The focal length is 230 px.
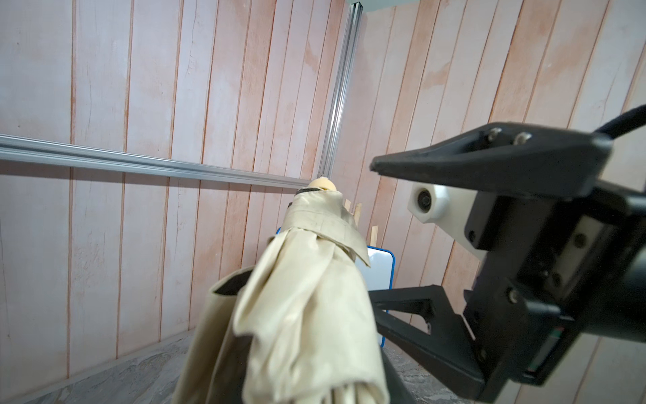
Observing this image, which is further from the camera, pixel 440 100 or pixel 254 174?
pixel 440 100

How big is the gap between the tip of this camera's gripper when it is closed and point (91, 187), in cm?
49.0

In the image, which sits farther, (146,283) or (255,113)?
(255,113)

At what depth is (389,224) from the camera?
0.689m

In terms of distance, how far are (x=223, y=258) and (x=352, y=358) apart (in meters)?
0.603

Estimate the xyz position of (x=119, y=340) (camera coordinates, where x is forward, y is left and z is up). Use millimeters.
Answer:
(456, 399, -252)

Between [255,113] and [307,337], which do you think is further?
[255,113]

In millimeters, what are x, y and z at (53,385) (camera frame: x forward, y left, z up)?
(381, 448, -284)

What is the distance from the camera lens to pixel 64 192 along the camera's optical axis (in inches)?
14.30

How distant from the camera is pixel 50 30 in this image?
31.2cm

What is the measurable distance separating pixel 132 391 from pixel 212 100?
1.755ft

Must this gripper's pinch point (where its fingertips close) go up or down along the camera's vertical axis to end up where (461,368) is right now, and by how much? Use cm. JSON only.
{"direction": "down", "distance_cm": 2.6}

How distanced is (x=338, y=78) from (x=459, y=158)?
2.552 feet

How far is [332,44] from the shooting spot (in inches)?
28.36

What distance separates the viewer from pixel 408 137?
660 mm

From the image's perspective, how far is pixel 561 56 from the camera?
0.481 m

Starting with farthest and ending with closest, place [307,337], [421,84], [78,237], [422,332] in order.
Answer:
1. [421,84]
2. [78,237]
3. [422,332]
4. [307,337]

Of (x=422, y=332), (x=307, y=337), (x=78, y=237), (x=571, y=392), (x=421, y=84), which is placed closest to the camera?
(x=307, y=337)

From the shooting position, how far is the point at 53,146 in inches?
12.46

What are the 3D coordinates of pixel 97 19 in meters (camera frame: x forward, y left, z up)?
(0.341, 0.332, 0.265)

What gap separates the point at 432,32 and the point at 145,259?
34.92 inches

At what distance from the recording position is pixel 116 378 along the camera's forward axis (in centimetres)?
41.1

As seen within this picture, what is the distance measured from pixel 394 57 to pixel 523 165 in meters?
0.753

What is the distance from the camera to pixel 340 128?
79.2cm

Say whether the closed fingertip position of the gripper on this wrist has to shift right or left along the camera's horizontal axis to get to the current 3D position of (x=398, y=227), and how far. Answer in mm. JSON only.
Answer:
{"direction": "right", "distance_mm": 240}

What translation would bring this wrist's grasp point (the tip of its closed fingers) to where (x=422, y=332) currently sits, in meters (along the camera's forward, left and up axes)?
(0.034, -0.060, -0.017)

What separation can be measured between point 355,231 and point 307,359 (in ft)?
0.203
